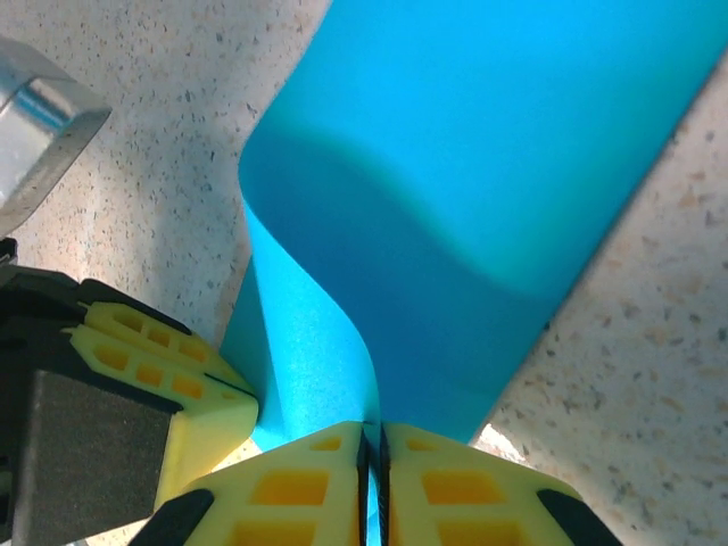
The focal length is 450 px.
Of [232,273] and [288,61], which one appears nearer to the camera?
[288,61]

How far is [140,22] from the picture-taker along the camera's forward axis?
19.3 cm

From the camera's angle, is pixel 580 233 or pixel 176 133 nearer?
pixel 580 233

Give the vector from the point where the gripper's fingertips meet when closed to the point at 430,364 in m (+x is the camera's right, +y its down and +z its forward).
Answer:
(0.015, -0.012, 0.021)

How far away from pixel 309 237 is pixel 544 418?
0.08 metres

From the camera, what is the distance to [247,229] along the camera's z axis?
156 mm

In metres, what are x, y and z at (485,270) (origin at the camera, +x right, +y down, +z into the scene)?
(0.028, -0.002, 0.105)

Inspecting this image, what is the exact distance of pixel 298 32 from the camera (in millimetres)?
137

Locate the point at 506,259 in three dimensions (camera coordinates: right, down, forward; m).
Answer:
(0.032, -0.004, 0.101)

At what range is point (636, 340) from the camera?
0.288ft

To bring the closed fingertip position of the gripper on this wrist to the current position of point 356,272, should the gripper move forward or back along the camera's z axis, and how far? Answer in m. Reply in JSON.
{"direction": "forward", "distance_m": 0.034}

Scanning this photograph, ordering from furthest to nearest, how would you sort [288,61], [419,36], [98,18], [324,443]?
[98,18] > [288,61] > [419,36] > [324,443]

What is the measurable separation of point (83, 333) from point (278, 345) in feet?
0.18

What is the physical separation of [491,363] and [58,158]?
0.377 ft

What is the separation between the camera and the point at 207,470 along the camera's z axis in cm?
13.9

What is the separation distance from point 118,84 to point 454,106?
17.7 cm

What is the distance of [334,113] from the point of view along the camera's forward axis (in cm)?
12.9

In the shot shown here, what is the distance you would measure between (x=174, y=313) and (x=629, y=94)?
17.5 centimetres

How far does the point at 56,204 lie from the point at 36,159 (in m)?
0.20

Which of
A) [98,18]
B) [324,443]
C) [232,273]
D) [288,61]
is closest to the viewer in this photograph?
[324,443]

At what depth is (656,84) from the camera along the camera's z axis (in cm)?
8.2

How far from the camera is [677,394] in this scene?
0.08 meters

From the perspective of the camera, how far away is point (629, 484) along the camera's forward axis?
9.0 centimetres

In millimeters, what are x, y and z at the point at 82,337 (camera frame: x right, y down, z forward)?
(-79, 17, 122)

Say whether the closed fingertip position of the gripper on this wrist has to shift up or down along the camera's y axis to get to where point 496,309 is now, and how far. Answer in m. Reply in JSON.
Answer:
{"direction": "up", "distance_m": 0.027}

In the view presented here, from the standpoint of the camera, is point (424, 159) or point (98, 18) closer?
point (424, 159)

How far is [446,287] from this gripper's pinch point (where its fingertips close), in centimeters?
4.1
